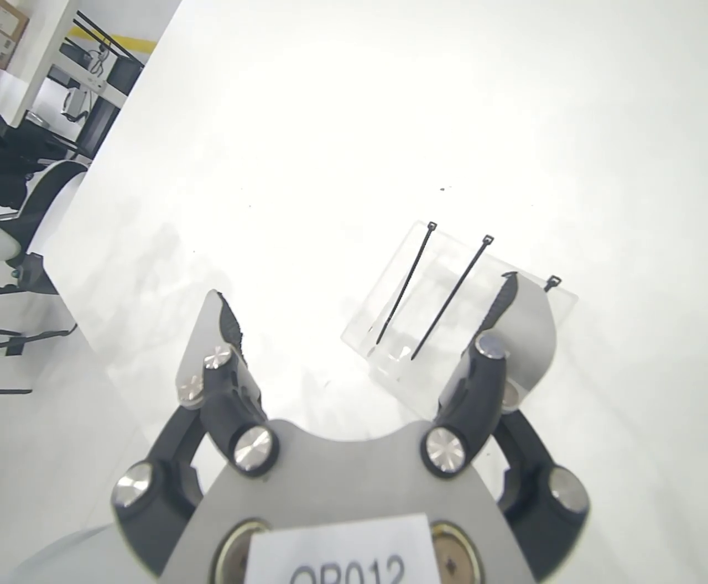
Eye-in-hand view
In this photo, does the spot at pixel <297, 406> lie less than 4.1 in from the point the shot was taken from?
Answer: no
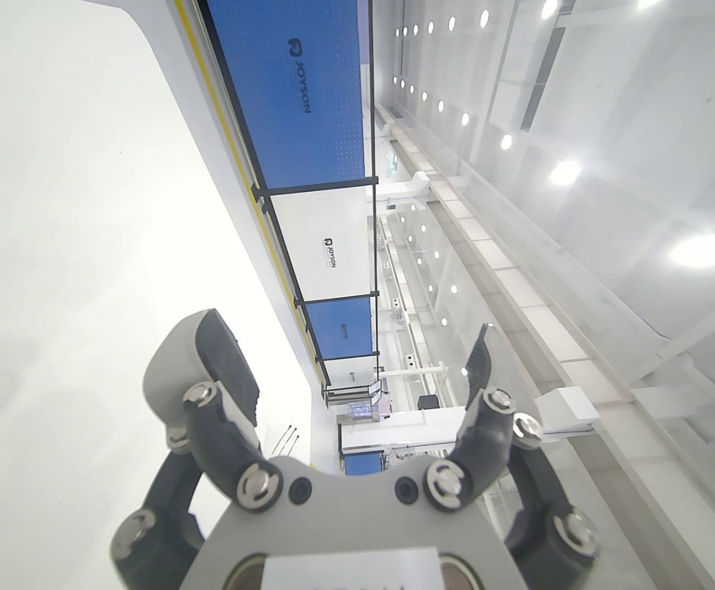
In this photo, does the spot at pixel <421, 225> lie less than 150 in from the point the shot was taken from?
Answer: no
